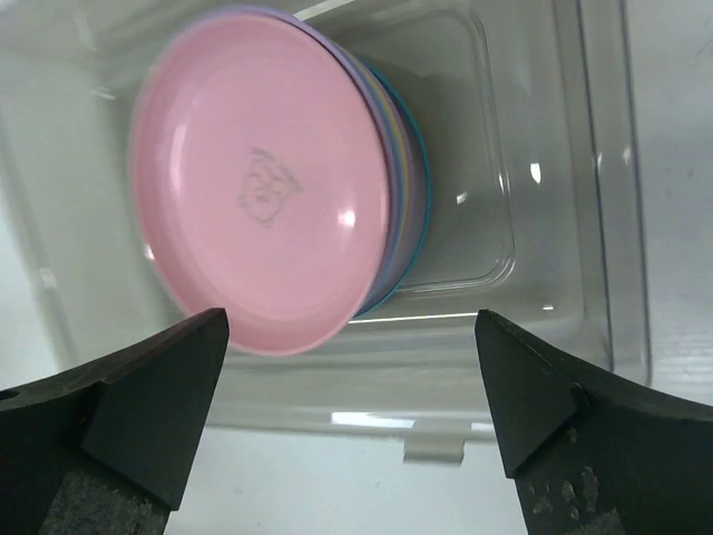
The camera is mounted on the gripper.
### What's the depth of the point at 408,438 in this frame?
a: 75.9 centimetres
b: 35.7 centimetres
b: 35.7 centimetres

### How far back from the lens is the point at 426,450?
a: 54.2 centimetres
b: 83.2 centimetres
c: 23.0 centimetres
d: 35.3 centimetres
d: 35.3 centimetres

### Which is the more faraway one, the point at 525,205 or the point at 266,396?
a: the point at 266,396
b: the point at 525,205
a: the point at 266,396

